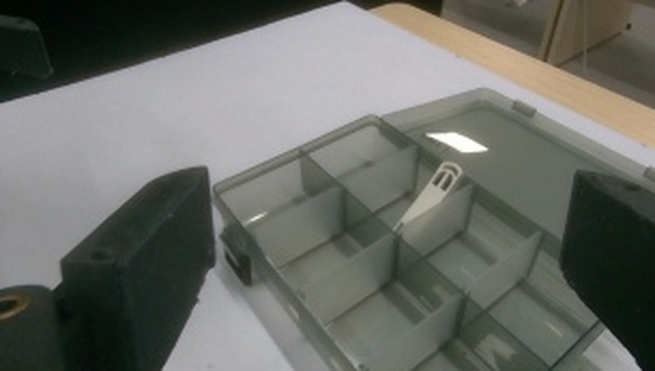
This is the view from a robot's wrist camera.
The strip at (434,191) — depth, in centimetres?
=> I'd estimate 28.3cm.
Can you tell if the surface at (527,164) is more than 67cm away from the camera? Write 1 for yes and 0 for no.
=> 0
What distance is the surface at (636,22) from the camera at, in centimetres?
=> Somewhere near 201.2cm.
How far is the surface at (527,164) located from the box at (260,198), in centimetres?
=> Straight line: 20.1cm.
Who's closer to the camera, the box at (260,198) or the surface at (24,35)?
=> Pretty sure it's the surface at (24,35).
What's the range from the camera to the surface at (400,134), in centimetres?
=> 32.0cm from the camera.
